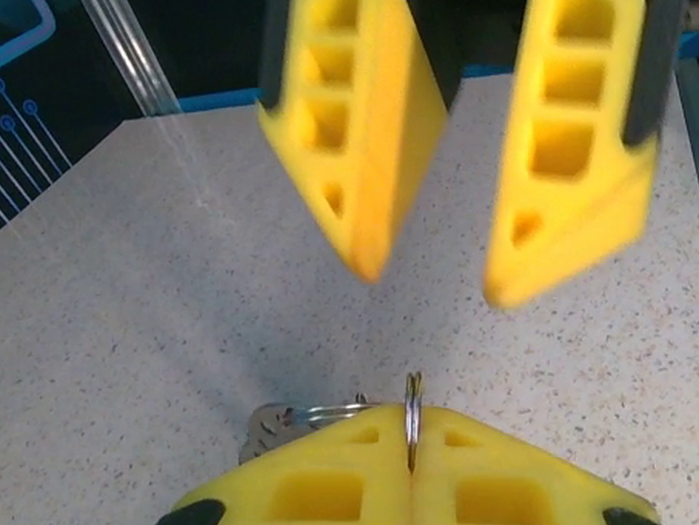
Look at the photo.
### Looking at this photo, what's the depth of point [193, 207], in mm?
Roughly 603 millimeters from the viewpoint.

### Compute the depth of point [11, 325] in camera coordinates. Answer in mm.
Approximately 538 millimeters.

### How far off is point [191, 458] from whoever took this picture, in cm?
The depth is 36.9 centimeters.

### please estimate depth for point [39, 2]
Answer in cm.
Somewhere near 72.8 centimeters.

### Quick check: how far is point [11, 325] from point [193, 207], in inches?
Just about 7.2 inches.

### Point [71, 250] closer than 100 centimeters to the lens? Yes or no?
yes

